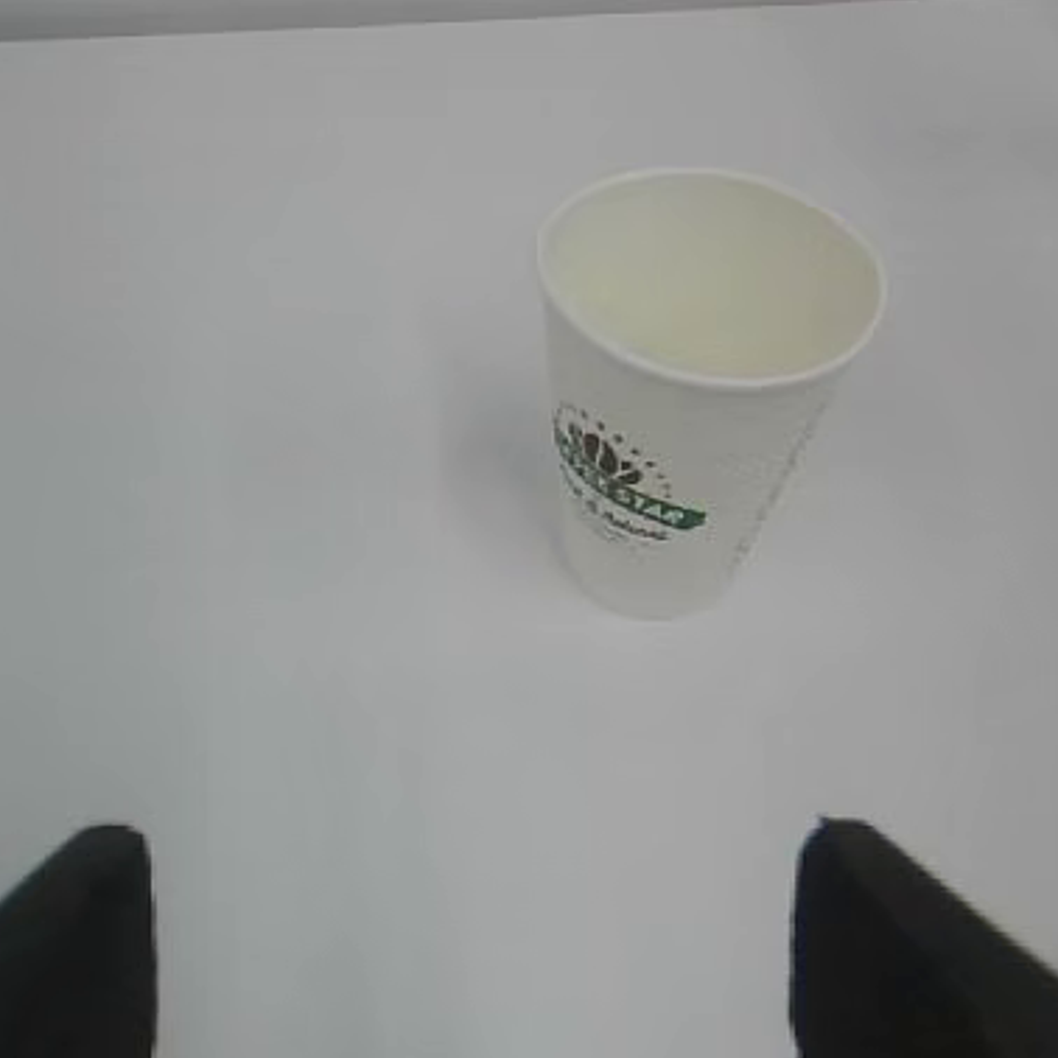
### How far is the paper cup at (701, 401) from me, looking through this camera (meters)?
0.340 meters.

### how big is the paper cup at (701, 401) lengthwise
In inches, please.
4.7 inches.

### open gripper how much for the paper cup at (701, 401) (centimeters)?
7.9 centimeters.

